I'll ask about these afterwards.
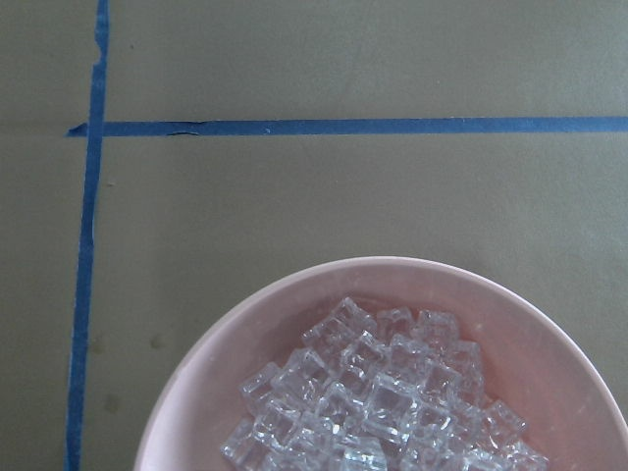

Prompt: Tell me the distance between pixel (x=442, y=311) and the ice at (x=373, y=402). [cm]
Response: 5.8

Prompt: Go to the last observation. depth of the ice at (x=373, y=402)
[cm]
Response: 23.1

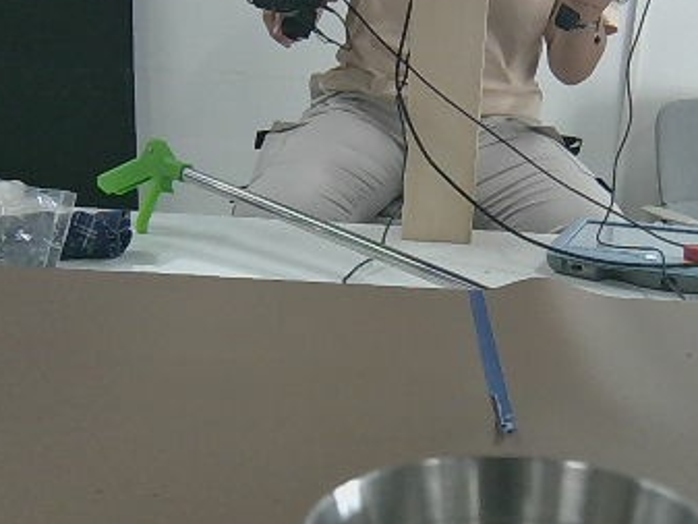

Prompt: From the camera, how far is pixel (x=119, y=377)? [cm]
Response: 49.6

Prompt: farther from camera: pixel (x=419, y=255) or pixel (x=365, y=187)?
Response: pixel (x=365, y=187)

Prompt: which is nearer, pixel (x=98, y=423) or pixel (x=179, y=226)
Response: pixel (x=98, y=423)

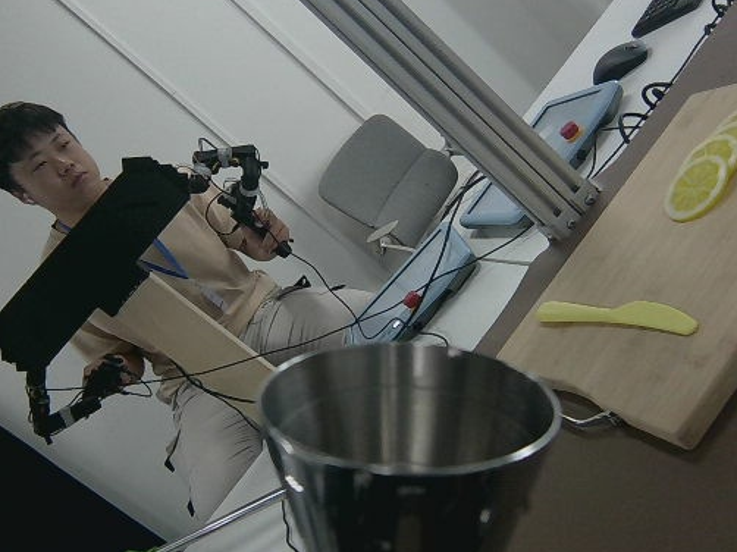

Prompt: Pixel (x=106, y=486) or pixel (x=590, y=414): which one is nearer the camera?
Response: pixel (x=590, y=414)

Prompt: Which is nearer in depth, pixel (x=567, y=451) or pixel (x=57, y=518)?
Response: pixel (x=567, y=451)

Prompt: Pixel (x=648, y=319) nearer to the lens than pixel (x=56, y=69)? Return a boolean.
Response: True

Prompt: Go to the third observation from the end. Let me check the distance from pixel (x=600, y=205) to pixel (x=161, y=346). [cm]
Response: 29.5

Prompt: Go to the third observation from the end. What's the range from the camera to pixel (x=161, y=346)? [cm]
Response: 28.3

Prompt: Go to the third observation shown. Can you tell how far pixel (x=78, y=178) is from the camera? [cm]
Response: 145.4

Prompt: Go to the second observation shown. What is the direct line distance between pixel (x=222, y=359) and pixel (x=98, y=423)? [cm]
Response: 9.9

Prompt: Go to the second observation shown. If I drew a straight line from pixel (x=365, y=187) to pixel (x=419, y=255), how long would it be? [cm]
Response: 38.0

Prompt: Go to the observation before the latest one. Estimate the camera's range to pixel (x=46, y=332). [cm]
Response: 56.1

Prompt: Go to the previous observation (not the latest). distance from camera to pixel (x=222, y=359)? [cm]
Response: 52.7

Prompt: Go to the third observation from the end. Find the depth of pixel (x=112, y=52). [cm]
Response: 30.8

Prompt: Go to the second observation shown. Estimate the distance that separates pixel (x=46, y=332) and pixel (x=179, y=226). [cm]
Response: 76.0

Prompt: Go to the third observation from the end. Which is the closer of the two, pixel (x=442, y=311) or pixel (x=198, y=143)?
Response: pixel (x=442, y=311)

